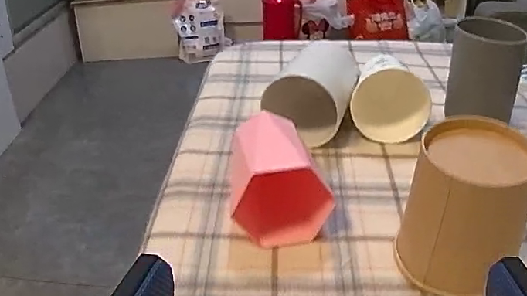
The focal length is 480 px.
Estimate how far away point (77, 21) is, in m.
1.822
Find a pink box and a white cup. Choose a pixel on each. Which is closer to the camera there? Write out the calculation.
Pink box: pixel (279, 194), depth: about 30.0 cm
White cup: pixel (391, 103), depth: about 42.9 cm
Depths: 30.0 < 42.9
Closer to the camera: pink box
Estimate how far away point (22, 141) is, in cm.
134.4
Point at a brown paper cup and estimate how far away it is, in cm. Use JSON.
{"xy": [477, 169], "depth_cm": 26.4}
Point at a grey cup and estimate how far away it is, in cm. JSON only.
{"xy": [490, 48], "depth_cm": 39.6}
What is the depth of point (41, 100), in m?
1.592
